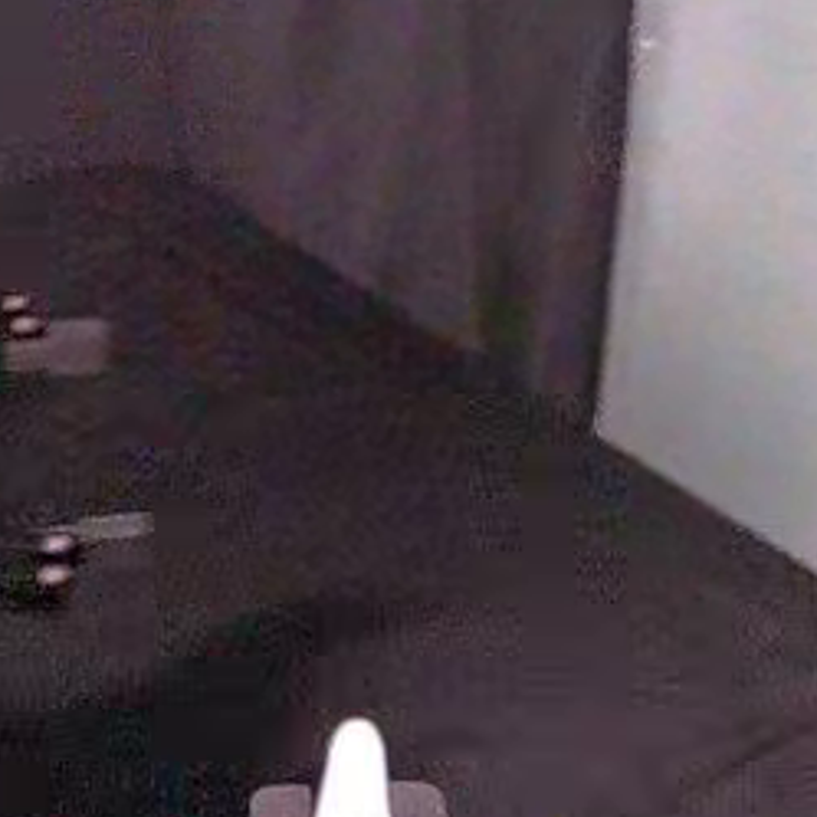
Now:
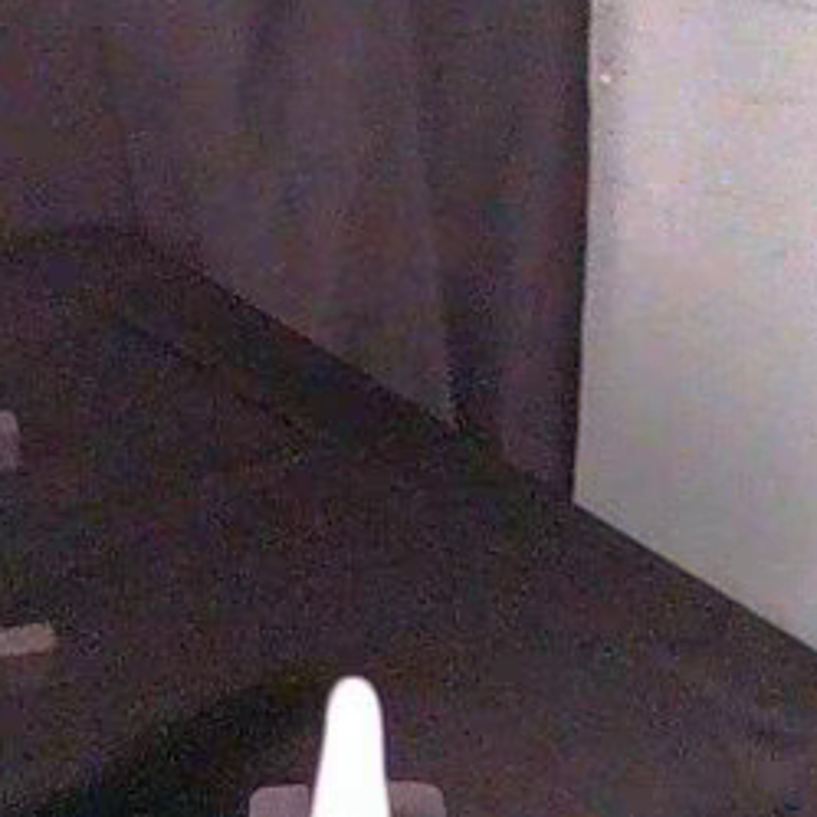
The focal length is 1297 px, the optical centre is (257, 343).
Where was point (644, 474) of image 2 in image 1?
[665, 432]
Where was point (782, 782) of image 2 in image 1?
[802, 699]
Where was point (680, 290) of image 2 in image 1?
[711, 254]
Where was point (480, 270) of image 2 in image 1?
[516, 227]
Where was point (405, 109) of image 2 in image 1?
[451, 67]
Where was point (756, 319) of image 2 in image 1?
[784, 285]
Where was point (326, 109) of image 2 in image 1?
[375, 64]
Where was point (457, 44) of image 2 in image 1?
[506, 4]
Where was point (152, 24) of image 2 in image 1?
out of view
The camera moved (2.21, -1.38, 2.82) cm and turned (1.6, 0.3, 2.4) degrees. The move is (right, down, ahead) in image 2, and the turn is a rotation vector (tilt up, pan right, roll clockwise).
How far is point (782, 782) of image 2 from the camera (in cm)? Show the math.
Same point in image 1: (802, 699)
Lens distortion: small
Without the rotation = (802, 699) rotated by (-1.6, -0.3, -2.4) degrees = (814, 714)
Disparity in y = 714 - 782 = -68 px
Pixels from centre = 714 - 343 = 371 px
Depth = (focal length · move down - pixels from centre · move ahead) / disparity = (1297 · (-1.38) - 371 · 2.82) / (-68) = (-1789.86 - 1046.22) / (-68) = -2836.08 / (-68) = 41.7 cm
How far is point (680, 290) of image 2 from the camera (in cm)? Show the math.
Same point in image 1: (711, 254)
Lens distortion: small
Without the rotation = (711, 254) rotated by (-1.6, -0.3, -2.4) degrees = (699, 272)
Disparity in x = 699 - 680 = 19 px
Pixels from centre = 699 - 257 = 442 px
Depth = (focal length · move right - pixels from centre · move ahead) / disparity = (1297 · 2.21 - 442 · 2.82) / 19 = (2866.37 - 1246.44) / 19 = 1619.93 / 19 = 85.3 cm
